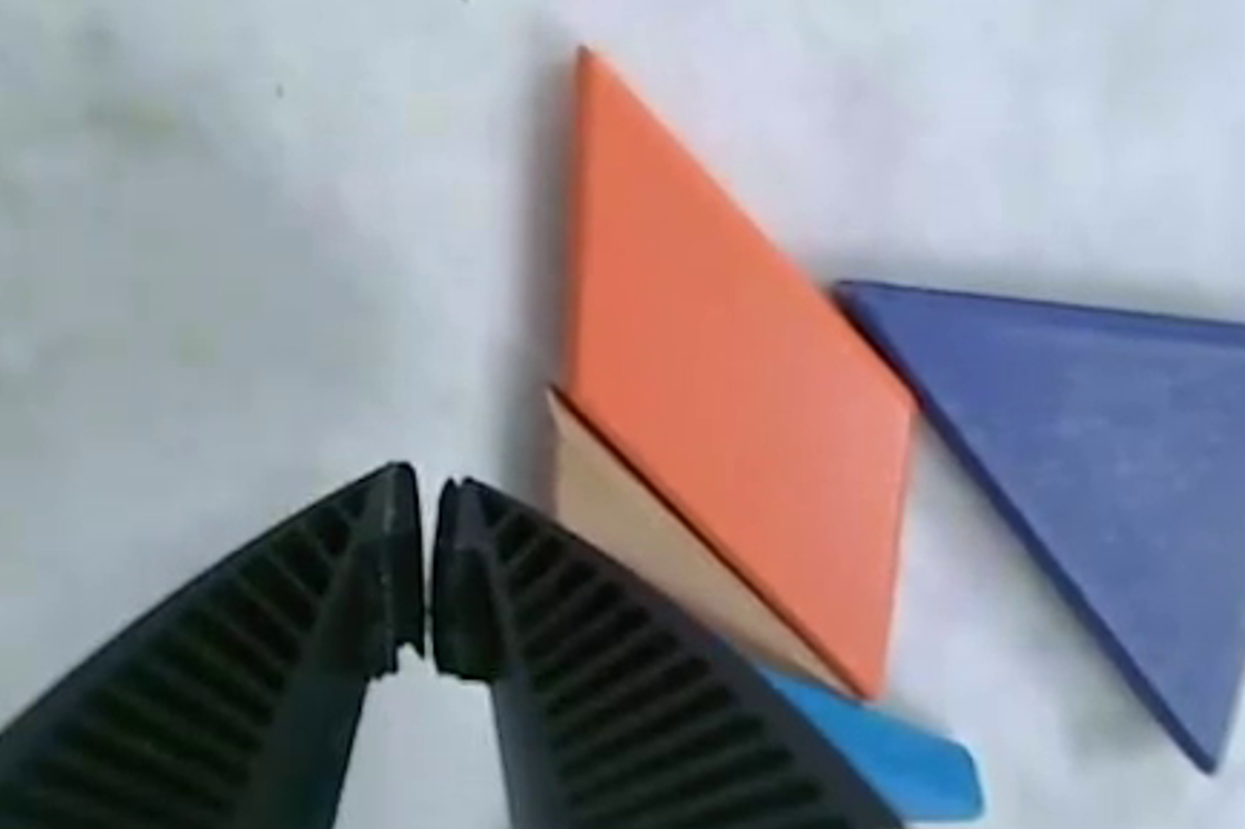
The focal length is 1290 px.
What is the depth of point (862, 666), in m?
0.14
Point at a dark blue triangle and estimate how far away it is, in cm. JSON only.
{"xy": [1128, 448], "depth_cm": 12.8}
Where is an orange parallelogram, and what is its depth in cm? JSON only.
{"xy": [724, 354], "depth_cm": 12.8}
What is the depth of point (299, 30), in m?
0.13
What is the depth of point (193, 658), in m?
0.10
